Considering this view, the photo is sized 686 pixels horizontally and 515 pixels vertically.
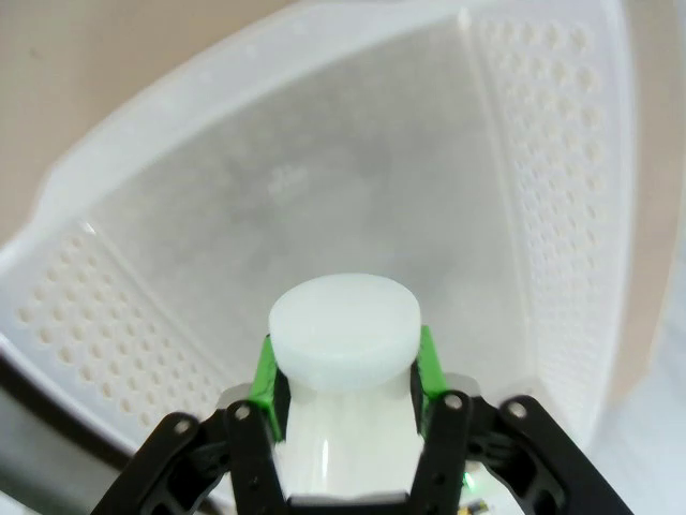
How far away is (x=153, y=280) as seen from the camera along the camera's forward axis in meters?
0.177

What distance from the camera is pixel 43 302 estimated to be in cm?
11.9

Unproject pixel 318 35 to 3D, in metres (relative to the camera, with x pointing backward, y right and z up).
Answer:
(-0.126, -0.009, 0.085)

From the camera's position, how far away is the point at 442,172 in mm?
167

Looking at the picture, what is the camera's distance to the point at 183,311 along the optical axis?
191 millimetres

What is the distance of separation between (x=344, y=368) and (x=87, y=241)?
0.428ft

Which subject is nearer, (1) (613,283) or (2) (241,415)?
(2) (241,415)

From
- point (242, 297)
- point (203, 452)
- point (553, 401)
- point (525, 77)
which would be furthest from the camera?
point (553, 401)

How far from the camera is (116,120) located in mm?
129

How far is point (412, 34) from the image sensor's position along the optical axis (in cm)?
12.9

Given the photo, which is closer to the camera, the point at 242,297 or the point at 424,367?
the point at 424,367

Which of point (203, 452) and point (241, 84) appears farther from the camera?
point (241, 84)

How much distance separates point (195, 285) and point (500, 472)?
0.156m

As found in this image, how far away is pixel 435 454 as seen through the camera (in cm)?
8.3

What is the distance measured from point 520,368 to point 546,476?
21.7cm

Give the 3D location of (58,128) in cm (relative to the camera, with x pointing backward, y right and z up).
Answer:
(-12.4, -11.9, 5.8)

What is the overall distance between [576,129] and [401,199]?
0.278 feet

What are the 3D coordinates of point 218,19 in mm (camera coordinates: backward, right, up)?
(-115, -45, 89)

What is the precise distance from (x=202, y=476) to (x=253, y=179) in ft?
0.375

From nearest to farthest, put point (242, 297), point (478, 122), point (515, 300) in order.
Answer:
point (478, 122), point (242, 297), point (515, 300)

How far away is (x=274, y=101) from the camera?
0.454 ft

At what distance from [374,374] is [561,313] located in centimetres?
13.5

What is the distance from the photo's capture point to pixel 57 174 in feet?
0.445
